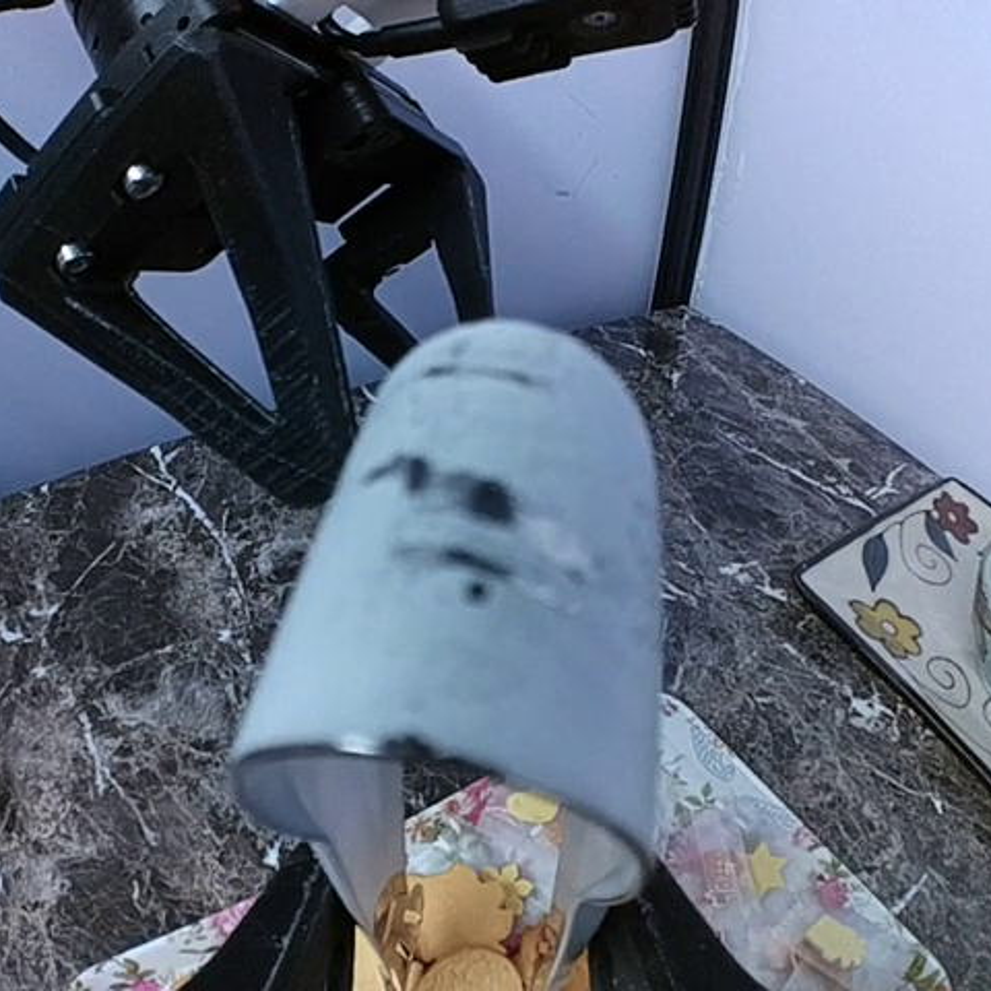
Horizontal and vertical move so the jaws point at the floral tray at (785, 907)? 12.8 cm right, then 16.5 cm down
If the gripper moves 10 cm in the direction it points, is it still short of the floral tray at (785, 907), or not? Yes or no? no
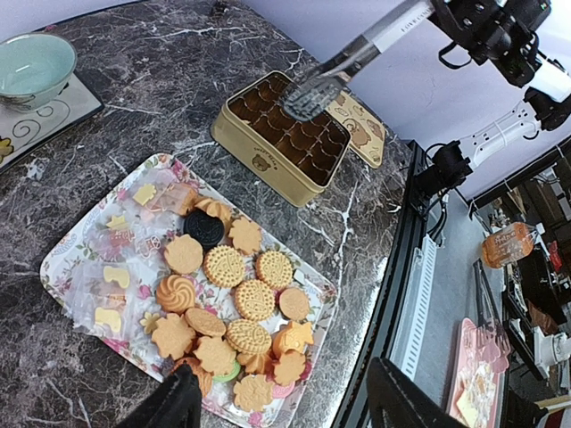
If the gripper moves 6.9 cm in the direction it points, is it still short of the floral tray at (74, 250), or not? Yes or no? yes
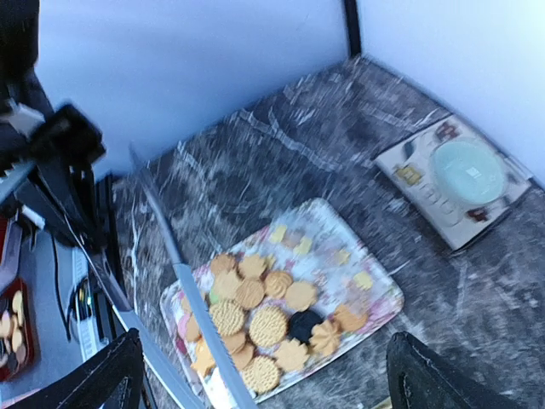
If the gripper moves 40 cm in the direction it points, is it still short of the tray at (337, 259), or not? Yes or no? no
